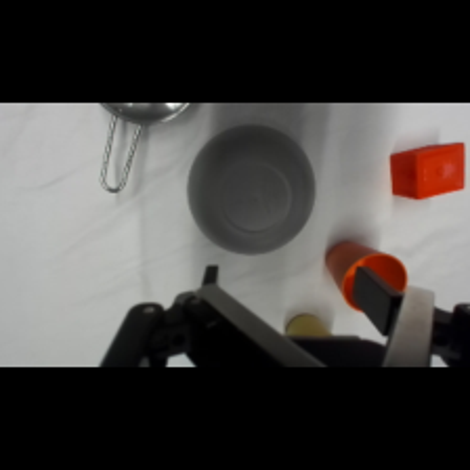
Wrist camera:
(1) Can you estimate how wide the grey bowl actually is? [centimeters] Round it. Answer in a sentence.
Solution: The grey bowl has a width of 16 centimetres.
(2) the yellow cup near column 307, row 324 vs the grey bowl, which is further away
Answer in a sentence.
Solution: Of the pair the yellow cup near column 307, row 324 and the grey bowl, the one farther out is the yellow cup.
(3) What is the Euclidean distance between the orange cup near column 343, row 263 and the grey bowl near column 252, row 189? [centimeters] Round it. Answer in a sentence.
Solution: Measured in 3D, the distance from the orange cup near column 343, row 263 to the grey bowl is 15 centimetres.
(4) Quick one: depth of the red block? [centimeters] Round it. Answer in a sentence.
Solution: The distance from the camera to the red block is 31 centimetres.
